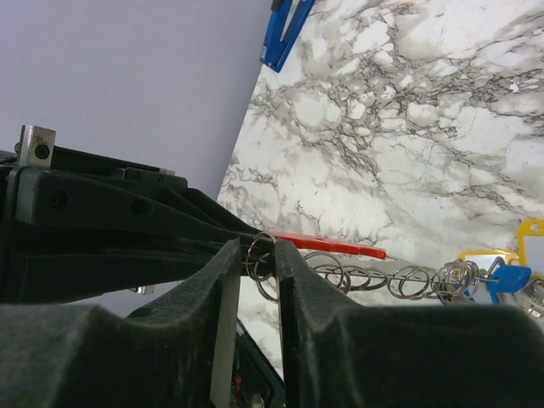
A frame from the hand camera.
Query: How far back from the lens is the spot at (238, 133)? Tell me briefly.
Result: The spot at (238, 133) has a depth from the camera of 70.7 cm.
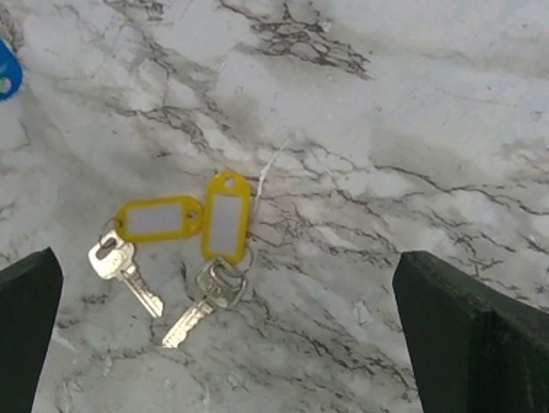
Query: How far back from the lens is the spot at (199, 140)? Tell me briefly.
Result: The spot at (199, 140) has a depth from the camera of 30.2 cm.
